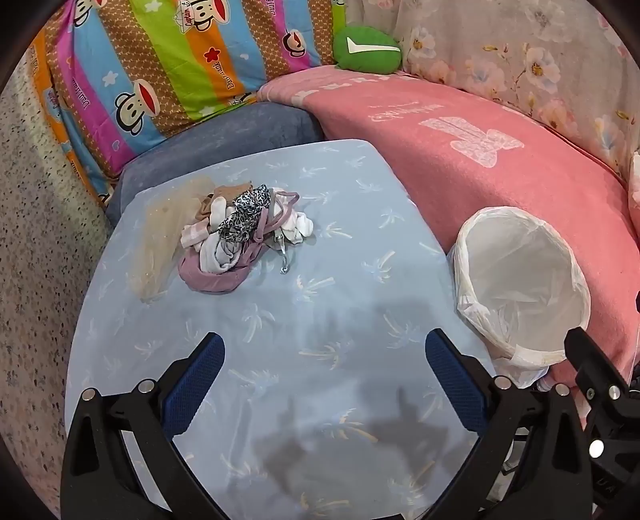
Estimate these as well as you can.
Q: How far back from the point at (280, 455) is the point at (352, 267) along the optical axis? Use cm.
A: The point at (352, 267) is farther by 13 centimetres.
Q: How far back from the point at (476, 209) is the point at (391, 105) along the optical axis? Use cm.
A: The point at (391, 105) is farther by 19 centimetres.
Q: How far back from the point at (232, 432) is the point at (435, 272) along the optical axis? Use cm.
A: The point at (435, 272) is farther by 10 centimetres.
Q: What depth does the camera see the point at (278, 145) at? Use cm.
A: Roughly 74 centimetres.
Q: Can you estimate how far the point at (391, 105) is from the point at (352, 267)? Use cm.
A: It comes to 55 centimetres.
